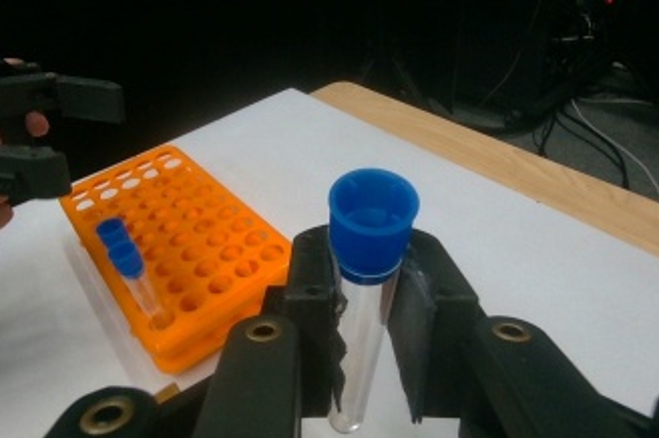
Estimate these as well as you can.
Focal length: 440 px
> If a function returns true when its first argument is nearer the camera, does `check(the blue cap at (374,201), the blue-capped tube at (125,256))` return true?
yes
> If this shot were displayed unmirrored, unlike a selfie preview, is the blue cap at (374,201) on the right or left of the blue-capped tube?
right
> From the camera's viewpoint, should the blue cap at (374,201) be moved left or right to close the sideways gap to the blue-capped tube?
left
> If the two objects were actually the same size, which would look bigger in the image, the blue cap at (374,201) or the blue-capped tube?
the blue cap
